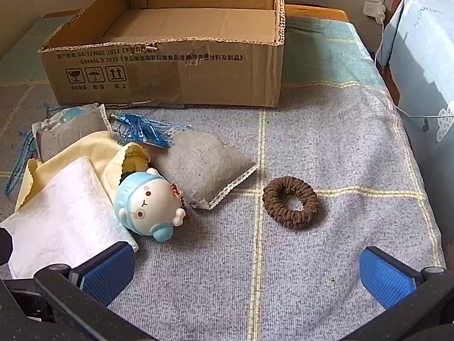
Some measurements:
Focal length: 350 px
Does nudging the blue-white plush toy on its left side, as the camera sees it, move it closer or farther, relative to the brown scrunchie?
Answer: closer
In an unaltered print of this photo, which half, left or right, should you tell a friend to check for the part of the white cloth located at (70, 222)?
Answer: left
If you numbered the blue-white plush toy and the brown scrunchie from left to right, which would get number 1: the blue-white plush toy or the brown scrunchie?
Answer: the blue-white plush toy
